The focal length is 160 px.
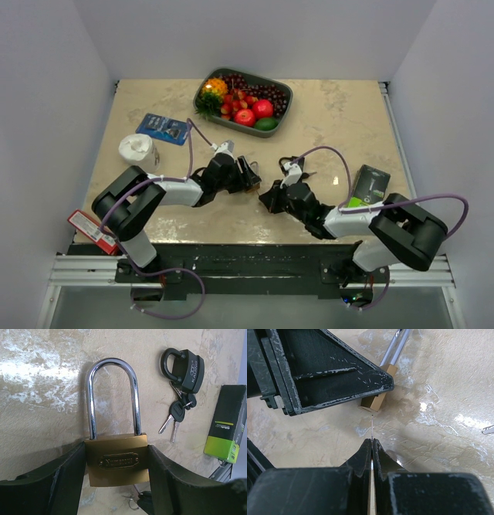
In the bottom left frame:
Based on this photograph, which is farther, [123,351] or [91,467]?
[123,351]

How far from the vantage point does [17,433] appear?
0.114 m

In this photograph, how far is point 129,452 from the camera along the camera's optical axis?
0.447ft

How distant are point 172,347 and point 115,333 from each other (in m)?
0.088

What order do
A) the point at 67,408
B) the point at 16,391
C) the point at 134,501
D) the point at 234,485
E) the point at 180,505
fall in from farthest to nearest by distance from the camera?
the point at 134,501, the point at 67,408, the point at 16,391, the point at 180,505, the point at 234,485

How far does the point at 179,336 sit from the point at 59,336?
187mm

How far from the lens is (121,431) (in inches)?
7.25

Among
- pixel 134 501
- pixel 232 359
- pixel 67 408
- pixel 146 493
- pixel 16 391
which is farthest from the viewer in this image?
pixel 232 359

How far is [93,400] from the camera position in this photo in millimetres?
140

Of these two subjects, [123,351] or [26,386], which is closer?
[26,386]

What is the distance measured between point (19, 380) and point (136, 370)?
0.120 metres

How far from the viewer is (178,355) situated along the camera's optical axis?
0.706ft

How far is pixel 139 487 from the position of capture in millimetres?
225

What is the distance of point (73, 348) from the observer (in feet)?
0.432

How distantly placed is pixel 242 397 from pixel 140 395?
11.90 inches

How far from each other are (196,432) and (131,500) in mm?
204

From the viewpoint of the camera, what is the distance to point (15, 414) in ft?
0.366

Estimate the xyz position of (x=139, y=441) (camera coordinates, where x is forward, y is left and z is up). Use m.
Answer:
(0.136, -0.014, -0.017)

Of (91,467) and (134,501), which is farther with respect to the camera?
(134,501)

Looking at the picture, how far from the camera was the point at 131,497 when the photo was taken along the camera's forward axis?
215 millimetres

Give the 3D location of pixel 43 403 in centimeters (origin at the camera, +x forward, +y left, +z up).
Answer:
(12.3, 6.3, 1.4)

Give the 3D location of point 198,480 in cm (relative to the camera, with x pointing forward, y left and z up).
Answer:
(6.8, -3.4, -2.6)

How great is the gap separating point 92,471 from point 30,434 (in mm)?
59
